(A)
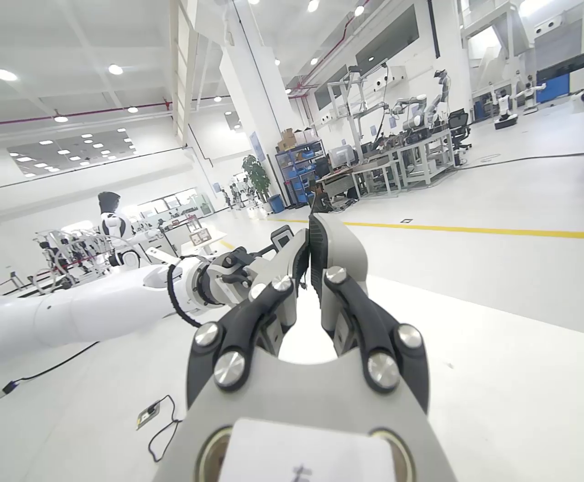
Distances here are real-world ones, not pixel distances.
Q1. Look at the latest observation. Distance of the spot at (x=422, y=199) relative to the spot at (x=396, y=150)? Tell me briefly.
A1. approx 1.08 metres

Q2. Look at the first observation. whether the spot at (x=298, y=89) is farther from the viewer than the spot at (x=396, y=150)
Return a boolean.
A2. true

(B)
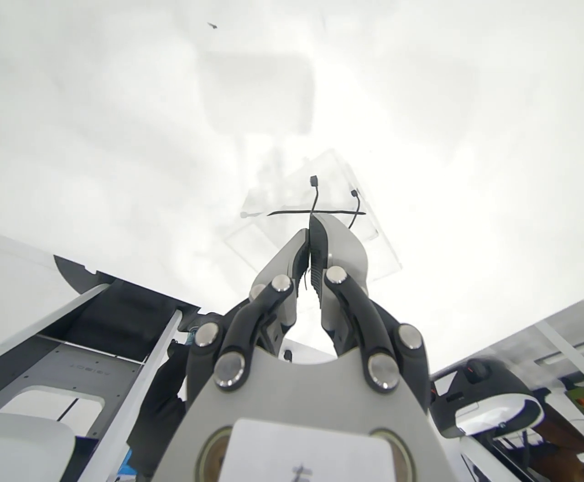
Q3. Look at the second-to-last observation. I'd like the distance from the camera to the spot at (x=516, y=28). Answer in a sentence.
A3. It's 4.17 metres away.

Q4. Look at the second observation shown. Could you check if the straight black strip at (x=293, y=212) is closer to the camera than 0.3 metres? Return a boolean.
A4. true

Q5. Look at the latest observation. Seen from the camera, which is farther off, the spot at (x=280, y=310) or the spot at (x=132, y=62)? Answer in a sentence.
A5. It would be the spot at (x=132, y=62).

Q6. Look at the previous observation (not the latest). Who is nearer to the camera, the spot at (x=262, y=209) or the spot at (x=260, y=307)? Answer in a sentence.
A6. The spot at (x=260, y=307) is closer.

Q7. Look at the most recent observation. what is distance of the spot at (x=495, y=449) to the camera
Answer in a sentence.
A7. It's roughly 1.51 metres from the lens.

